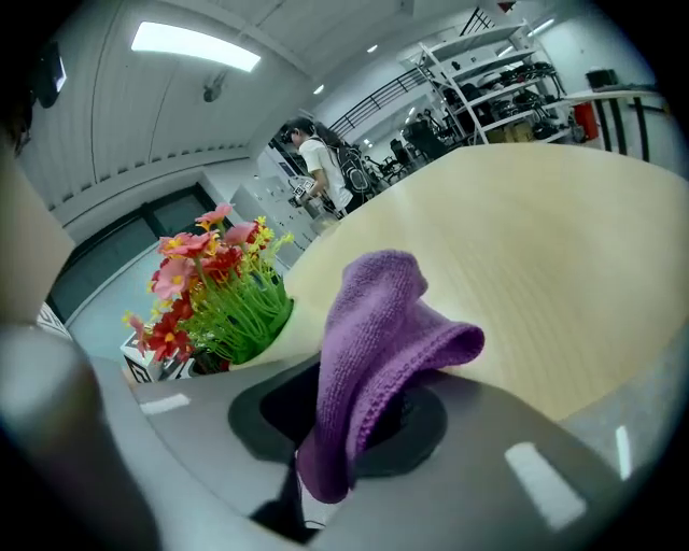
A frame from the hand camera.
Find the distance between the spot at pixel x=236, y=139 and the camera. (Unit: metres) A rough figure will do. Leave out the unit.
2.1
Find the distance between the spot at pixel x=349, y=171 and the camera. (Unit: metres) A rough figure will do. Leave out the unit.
1.0
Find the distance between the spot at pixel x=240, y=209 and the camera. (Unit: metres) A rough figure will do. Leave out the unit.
2.0
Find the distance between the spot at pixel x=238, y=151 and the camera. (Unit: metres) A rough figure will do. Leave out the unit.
2.3
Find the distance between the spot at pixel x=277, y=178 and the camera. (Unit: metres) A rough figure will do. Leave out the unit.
2.4
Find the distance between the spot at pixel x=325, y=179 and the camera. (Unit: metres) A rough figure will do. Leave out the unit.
1.1
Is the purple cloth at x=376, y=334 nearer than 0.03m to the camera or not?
no
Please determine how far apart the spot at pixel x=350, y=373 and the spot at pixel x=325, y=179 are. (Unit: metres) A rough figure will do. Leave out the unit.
1.2
